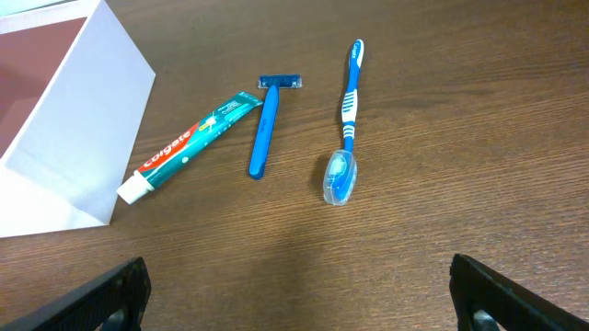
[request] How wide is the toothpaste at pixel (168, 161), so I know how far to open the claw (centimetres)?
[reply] around 2.2 centimetres
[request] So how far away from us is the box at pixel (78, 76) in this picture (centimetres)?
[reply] around 23.1 centimetres
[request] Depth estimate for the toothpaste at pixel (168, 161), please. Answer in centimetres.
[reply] around 24.7 centimetres
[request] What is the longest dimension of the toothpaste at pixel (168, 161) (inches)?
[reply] around 5.6 inches
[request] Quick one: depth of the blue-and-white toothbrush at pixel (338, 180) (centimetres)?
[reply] around 20.7 centimetres
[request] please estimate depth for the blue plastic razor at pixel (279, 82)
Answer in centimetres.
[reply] around 29.4 centimetres
